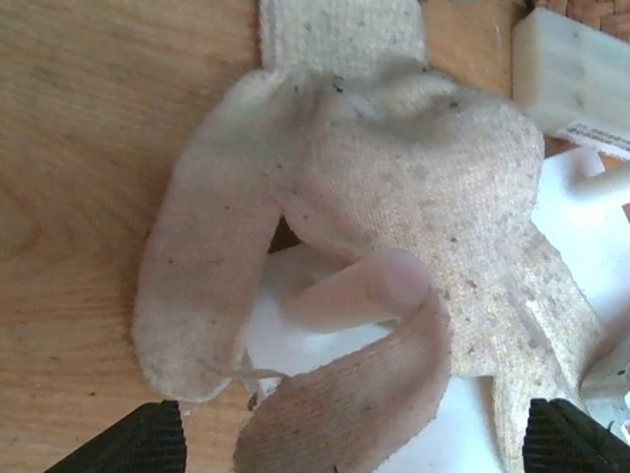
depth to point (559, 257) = 8 inches
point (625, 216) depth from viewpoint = 8 inches
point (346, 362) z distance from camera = 4 inches
